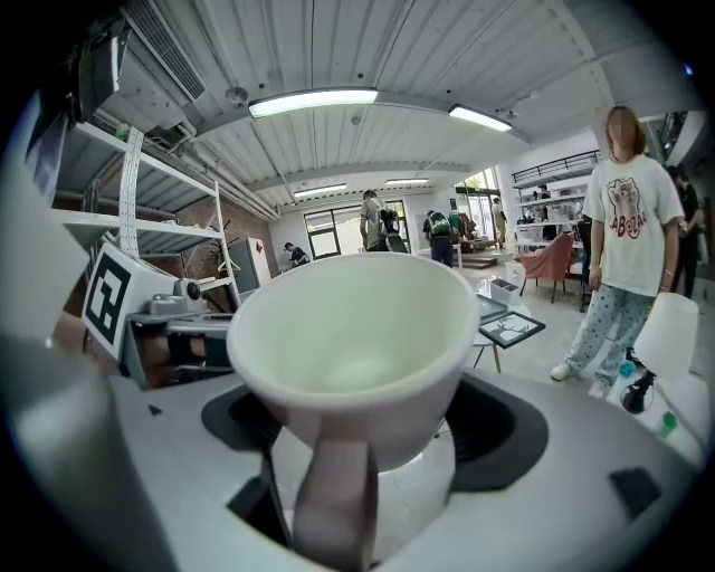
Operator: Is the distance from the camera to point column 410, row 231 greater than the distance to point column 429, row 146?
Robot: yes
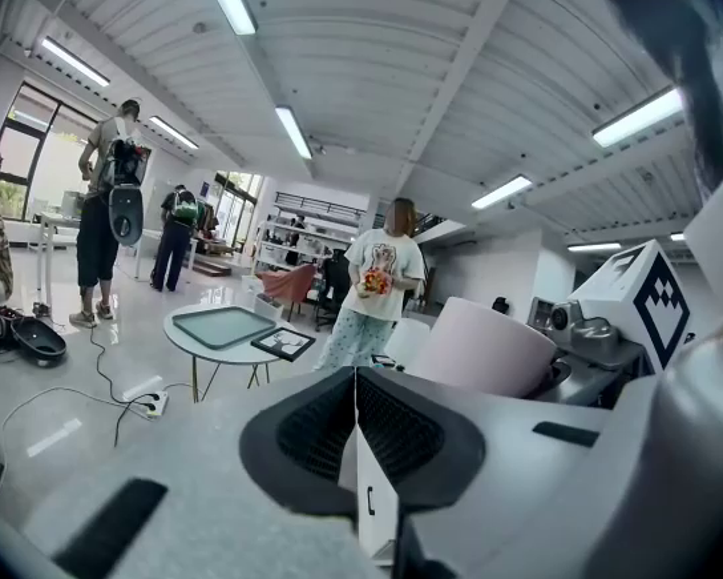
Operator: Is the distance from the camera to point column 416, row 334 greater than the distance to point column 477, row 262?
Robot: no
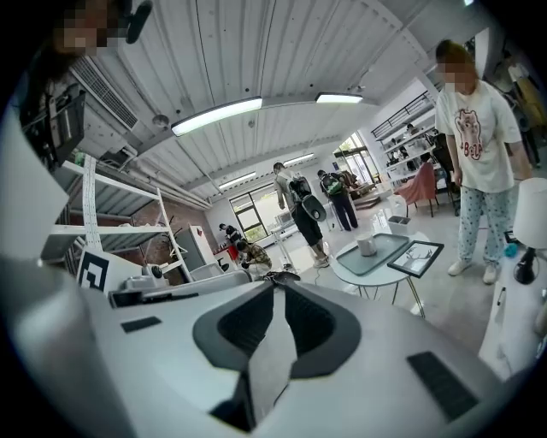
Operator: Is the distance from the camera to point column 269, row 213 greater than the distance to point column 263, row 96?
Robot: yes
